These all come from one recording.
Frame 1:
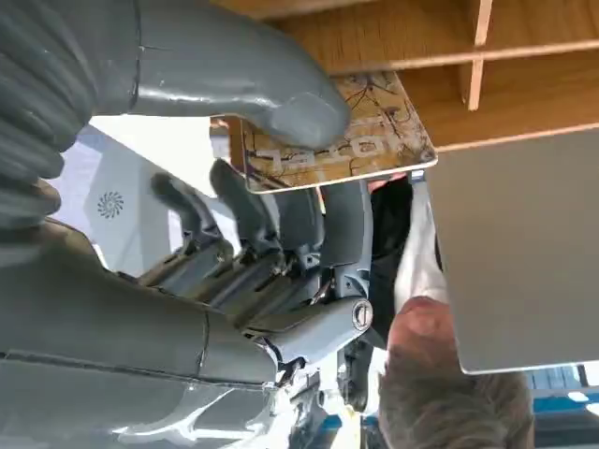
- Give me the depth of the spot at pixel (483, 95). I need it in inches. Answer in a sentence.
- The estimated depth of the spot at pixel (483, 95) from the camera is 6.0 inches.
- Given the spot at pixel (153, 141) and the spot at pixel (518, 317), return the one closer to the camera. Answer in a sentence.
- Weighing the spot at pixel (153, 141) against the spot at pixel (518, 317) for camera distance, the nearer is the spot at pixel (518, 317).
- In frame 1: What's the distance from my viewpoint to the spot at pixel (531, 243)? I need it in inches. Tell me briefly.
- The depth of the spot at pixel (531, 243) is 11.9 inches.
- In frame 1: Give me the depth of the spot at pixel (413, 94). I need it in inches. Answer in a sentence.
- The spot at pixel (413, 94) appears at a camera distance of 6.3 inches.
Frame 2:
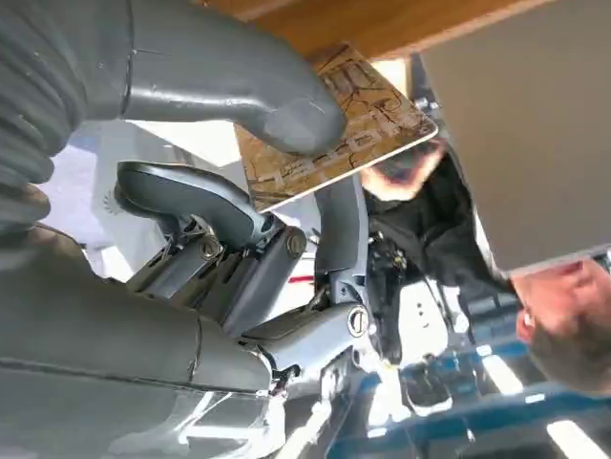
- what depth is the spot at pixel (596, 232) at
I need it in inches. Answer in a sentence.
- Relative to the camera, the spot at pixel (596, 232) sits at a depth of 11.1 inches.
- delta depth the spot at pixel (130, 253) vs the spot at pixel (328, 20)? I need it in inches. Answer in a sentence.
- Seen from the camera, the spot at pixel (130, 253) lies further off than the spot at pixel (328, 20) by about 47.7 inches.
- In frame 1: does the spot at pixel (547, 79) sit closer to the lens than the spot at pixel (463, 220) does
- yes
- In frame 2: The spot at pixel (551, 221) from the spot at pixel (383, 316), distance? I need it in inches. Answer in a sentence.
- A straight line from the spot at pixel (551, 221) to the spot at pixel (383, 316) would be 72.5 inches long.
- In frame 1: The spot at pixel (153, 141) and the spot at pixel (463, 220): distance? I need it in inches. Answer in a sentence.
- In the real scene, the spot at pixel (153, 141) and the spot at pixel (463, 220) are separated by 12.9 inches, point to point.
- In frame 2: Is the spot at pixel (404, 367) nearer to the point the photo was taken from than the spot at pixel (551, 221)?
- no
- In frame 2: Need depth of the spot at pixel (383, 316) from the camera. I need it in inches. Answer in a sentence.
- From the lens, the spot at pixel (383, 316) is about 81.4 inches away.
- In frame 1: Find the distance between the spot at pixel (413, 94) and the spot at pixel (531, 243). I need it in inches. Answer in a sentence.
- The segment joining the spot at pixel (413, 94) and the spot at pixel (531, 243) has a length of 8.2 inches.
